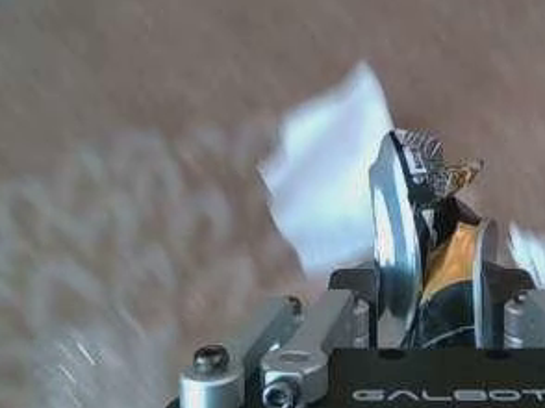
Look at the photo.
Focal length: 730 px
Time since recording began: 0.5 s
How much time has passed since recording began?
0.5 s have passed since recording began.
Report the depth value at the white scrap at (327,164). (Unit: centimeters) Just the number.
42.7
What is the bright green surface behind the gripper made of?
The surface isn't bright green; it's brownish, and its material isn't clear.
how far away is the surface at (210,197) from the camera in this shot
(Unit: centimeters) Just the number.
48.5
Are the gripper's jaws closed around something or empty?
The jaws are closed around a crinkled item.
What's the camera depth reading for the surface at (180,331)? (Unit: centimeters) Just the number.
42.3
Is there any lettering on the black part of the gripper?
Yes, there is.
